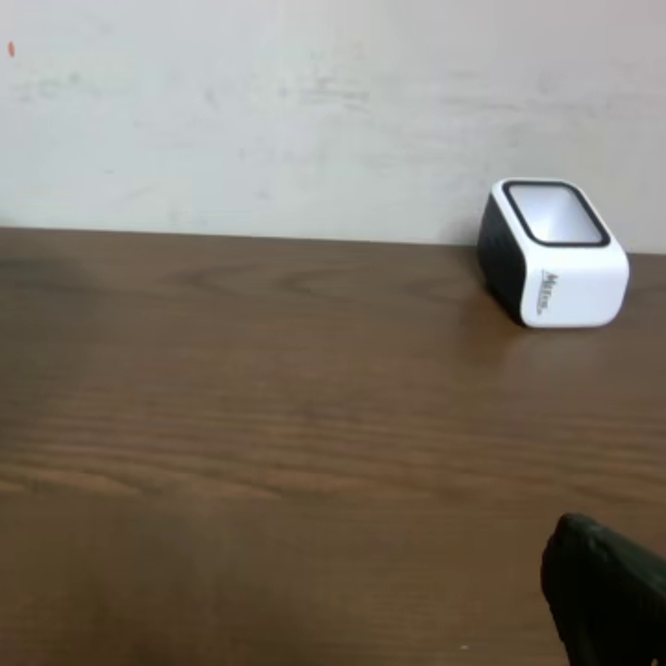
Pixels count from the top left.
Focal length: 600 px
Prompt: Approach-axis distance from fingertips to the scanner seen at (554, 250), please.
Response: 36.4 cm.

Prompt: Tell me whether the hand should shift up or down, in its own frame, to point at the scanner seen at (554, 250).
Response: Down.

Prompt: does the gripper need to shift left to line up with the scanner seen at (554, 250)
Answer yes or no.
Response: No.

